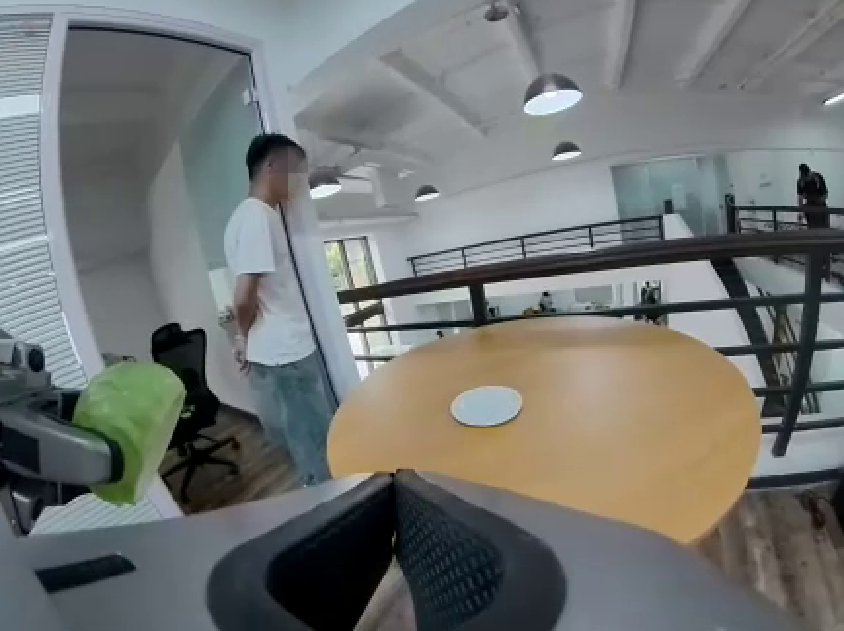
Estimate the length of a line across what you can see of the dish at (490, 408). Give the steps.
True span ~ 15.6 cm
Edge pixels: (451, 407), (521, 407)
Span in the image = 521 - 451 = 70 px
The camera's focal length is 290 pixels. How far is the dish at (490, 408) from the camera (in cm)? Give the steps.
Distance from the camera = focal length * true span / span in the image = 290 * 15.6 / 70 = 64.6 cm
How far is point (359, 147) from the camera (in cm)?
500.1
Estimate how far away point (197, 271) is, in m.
2.306
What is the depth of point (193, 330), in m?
1.974
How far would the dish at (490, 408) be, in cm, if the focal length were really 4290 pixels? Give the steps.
Distance from the camera = focal length * true span / span in the image = 4290 * 15.6 / 70 = 956.1 cm
